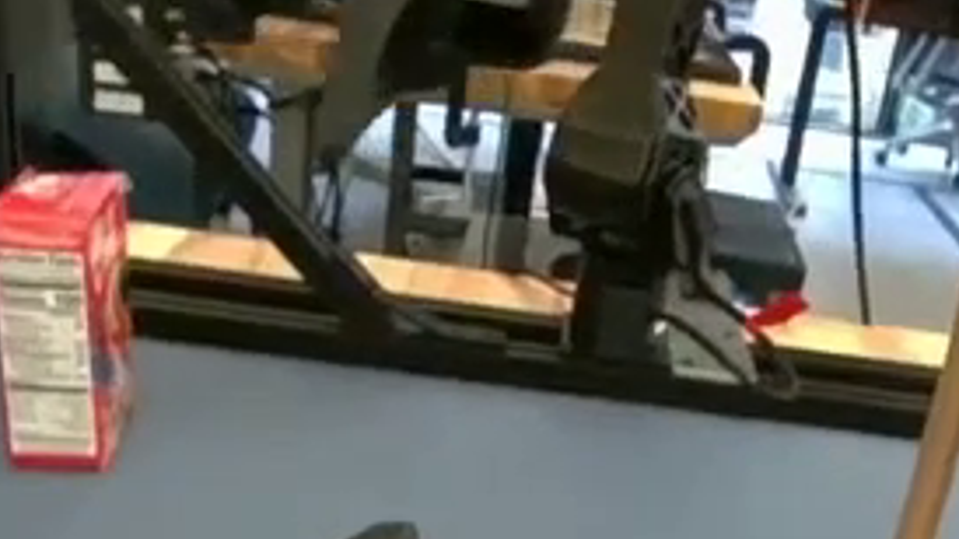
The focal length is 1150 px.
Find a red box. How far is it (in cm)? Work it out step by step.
Position in the image: (54, 222)
Edge pixels: (52, 172), (66, 465)
Span in the image = √((66 - 52)² + (465 - 172)²) = 293 px
Real span ≈ 12.9 cm
Depth = focal length · real span / span in the image = 1150 · 12.9 / 293 = 50.6 cm
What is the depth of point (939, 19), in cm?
369.4
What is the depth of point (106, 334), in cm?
51.0
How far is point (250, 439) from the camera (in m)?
0.568
